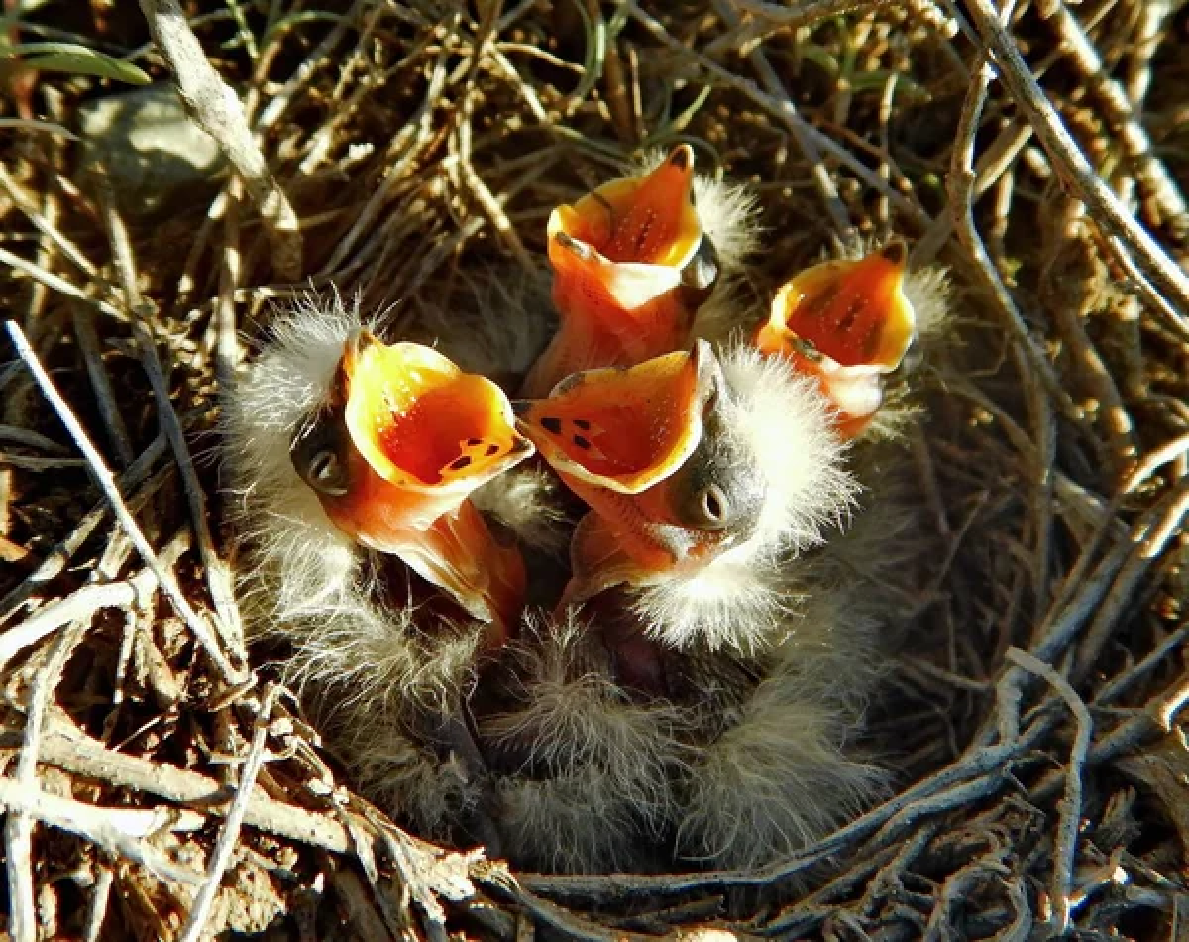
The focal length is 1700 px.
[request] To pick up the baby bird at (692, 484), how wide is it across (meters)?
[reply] Just about 0.030 metres.
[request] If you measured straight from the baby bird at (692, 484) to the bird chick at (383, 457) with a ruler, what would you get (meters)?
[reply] Around 0.027 metres.
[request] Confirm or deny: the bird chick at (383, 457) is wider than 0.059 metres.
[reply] no
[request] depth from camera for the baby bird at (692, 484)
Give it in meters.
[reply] 0.149 metres.
